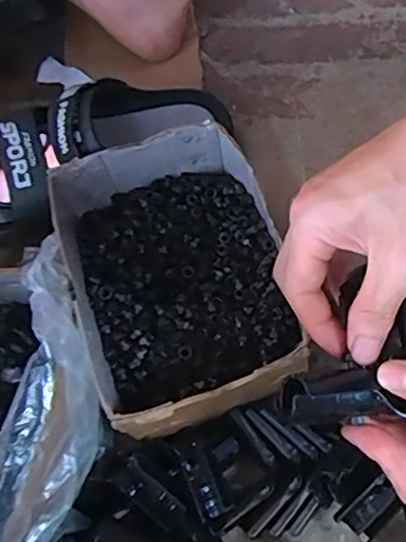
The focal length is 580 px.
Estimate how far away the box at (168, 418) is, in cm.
43.7
